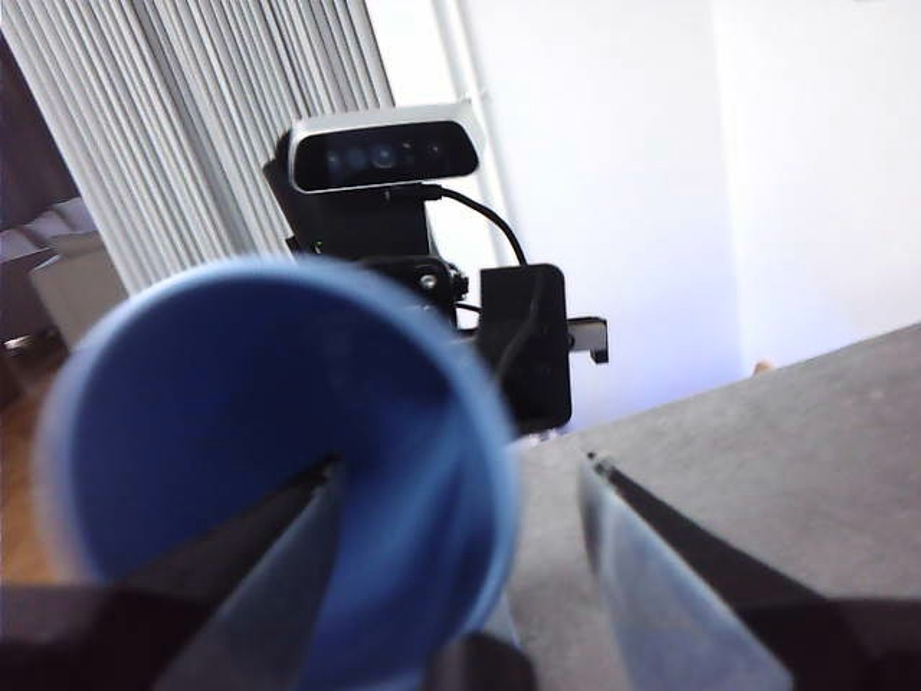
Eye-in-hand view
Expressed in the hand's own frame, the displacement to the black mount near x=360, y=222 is 1.7 inches to the left, 0.9 inches up and 5.7 inches forward.
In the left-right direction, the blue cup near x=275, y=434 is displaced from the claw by 1.9 inches to the left.
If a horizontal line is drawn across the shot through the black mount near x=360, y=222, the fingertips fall below it.
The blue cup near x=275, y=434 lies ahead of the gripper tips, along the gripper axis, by 1.0 inches.
